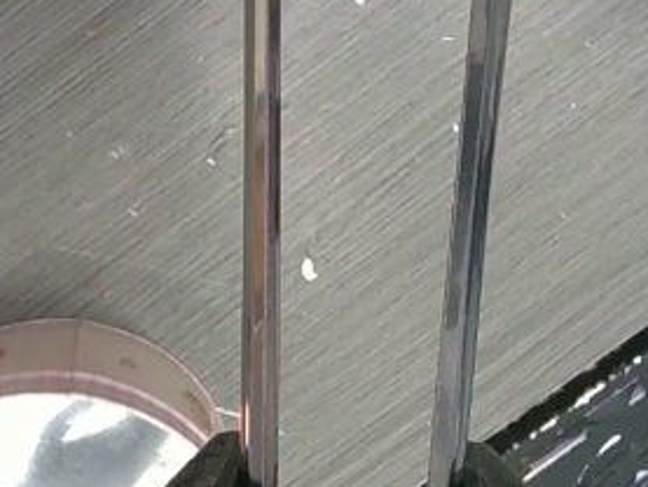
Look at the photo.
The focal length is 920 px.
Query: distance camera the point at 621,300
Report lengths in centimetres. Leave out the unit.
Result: 39.9
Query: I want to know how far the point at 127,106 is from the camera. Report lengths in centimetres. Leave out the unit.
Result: 33.7
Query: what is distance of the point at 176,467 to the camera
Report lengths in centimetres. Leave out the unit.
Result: 37.7
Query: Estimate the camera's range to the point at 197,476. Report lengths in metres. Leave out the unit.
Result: 0.120
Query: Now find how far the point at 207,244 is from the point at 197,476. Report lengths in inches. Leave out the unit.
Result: 9.4
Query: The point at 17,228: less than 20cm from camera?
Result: no
